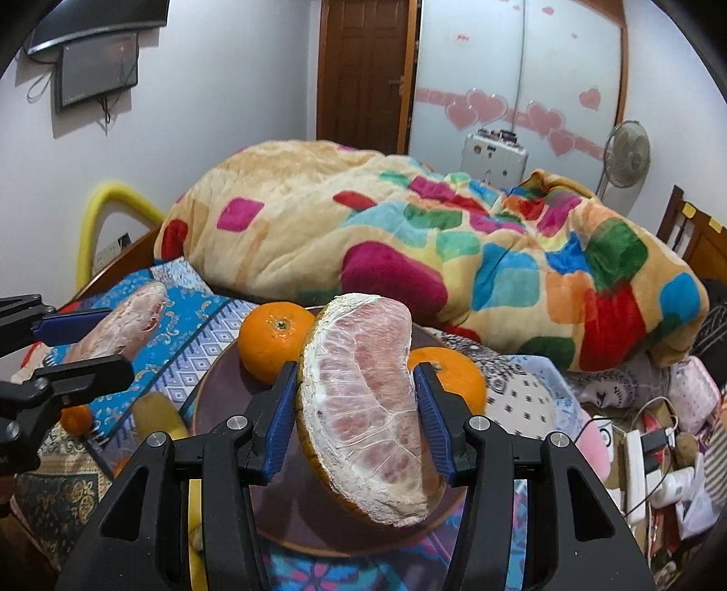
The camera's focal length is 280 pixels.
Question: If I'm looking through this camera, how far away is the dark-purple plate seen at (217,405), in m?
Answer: It's roughly 0.167 m from the lens.

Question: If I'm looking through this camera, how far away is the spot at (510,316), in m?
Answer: It's roughly 0.376 m from the lens.

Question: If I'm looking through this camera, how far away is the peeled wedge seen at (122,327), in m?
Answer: It's roughly 0.099 m from the lens.

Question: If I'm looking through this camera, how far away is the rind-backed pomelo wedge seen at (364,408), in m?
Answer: It's roughly 0.099 m from the lens.

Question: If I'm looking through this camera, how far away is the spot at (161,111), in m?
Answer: It's roughly 0.887 m from the lens.

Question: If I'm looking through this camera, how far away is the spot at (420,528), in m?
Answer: It's roughly 0.108 m from the lens.

